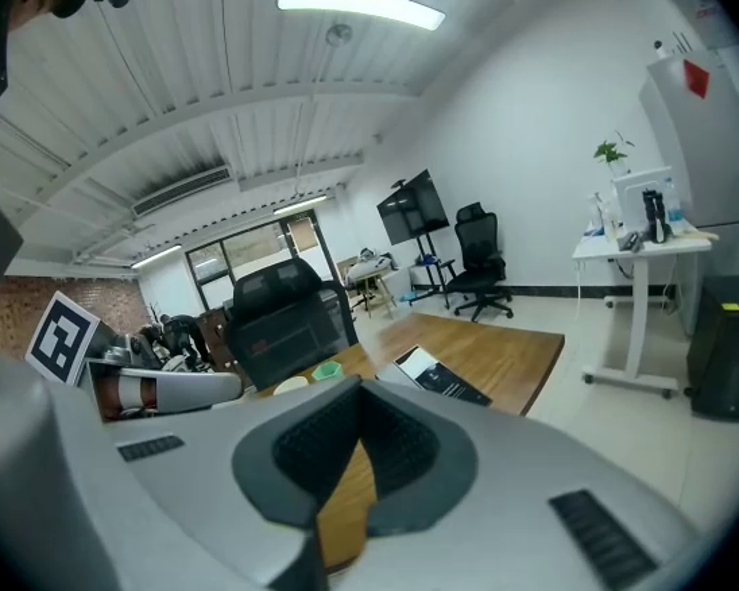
Operator: What's the range from the camera to the point at [219, 163] (m)? Return JSON.
Robot: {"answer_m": 1.90}
Operator: what depth is the point at [480, 235] at
(in m) Return JSON.
Robot: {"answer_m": 1.85}
Operator: Tell me the distance from the viewpoint to the point at [456, 196]. (in m) Return JSON.
Robot: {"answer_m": 2.06}
Operator: Distance from camera: which is greater, the point at [264, 116] or the point at [173, 292]? Return JSON.
Robot: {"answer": "point at [173, 292]"}
Operator: how far between the point at [219, 163] and the point at [264, 116]
(in m) Return JSON.
Robot: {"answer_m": 0.94}
Operator: Which has more distance from the camera: the point at [340, 271] or the point at [496, 127]? Return JSON.
Robot: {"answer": "point at [340, 271]"}
Operator: The point at [173, 292] is how far from the point at [340, 271] (m)? Return JSON.
Robot: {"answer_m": 3.83}
